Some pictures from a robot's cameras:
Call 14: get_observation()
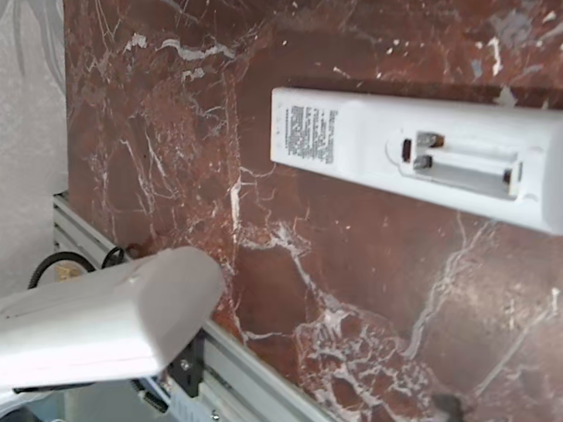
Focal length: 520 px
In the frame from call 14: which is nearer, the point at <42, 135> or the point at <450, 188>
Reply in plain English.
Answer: Out of the point at <42, 135> and the point at <450, 188>, closest to the camera is the point at <450, 188>.
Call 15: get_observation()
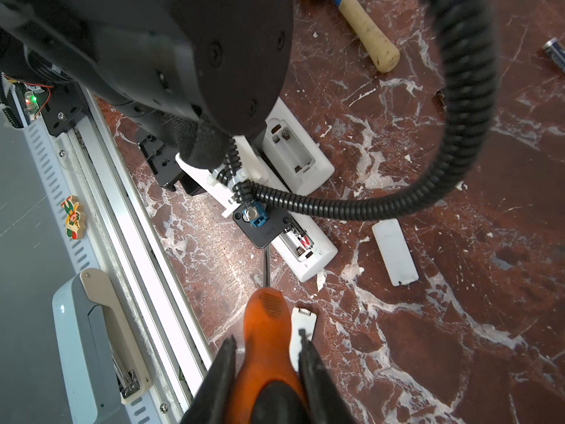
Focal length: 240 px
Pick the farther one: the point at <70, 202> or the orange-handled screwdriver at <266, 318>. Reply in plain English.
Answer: In this photo, of the point at <70, 202> and the orange-handled screwdriver at <266, 318>, the more distant one is the point at <70, 202>.
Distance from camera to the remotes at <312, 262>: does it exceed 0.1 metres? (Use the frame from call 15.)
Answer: Yes
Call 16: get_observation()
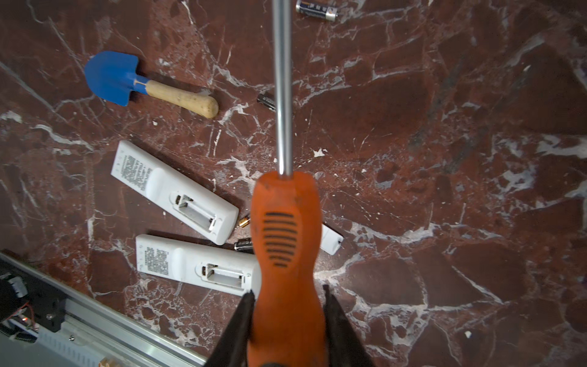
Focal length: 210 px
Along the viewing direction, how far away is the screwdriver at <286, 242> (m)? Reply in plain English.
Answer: The camera sees the screwdriver at <286, 242> at a depth of 0.060 metres.
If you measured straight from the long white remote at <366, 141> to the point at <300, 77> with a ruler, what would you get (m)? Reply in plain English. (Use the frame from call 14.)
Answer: The straight-line distance between the long white remote at <366, 141> and the point at <300, 77> is 0.081 metres.
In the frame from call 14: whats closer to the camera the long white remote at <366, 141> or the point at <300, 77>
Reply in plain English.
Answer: Comparing the long white remote at <366, 141> with the point at <300, 77>, the nearer to the camera is the long white remote at <366, 141>.
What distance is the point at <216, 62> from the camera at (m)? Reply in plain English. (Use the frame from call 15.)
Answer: The point at <216, 62> lies at roughly 0.073 metres from the camera.
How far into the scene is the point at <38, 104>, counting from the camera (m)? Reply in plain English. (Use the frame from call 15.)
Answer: The camera is separated from the point at <38, 104> by 0.341 metres.
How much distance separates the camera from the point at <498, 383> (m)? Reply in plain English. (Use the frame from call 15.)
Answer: The distance between the lens and the point at <498, 383> is 0.228 metres.
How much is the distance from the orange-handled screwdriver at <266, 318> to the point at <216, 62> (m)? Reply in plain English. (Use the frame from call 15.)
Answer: The direct distance between the orange-handled screwdriver at <266, 318> and the point at <216, 62> works out to 0.085 metres.
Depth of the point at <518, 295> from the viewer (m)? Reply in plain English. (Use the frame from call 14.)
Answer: From where the picture was taken, the point at <518, 295> is about 0.293 metres away.
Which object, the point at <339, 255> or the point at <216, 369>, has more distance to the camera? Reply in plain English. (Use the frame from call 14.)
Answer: Between the point at <216, 369> and the point at <339, 255>, the one that lies farther from the camera is the point at <216, 369>.
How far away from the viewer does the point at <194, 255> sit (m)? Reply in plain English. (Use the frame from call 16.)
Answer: The range from the camera to the point at <194, 255> is 0.265 metres.
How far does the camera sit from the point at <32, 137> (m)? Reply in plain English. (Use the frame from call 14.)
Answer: The distance between the lens and the point at <32, 137> is 0.739 metres.
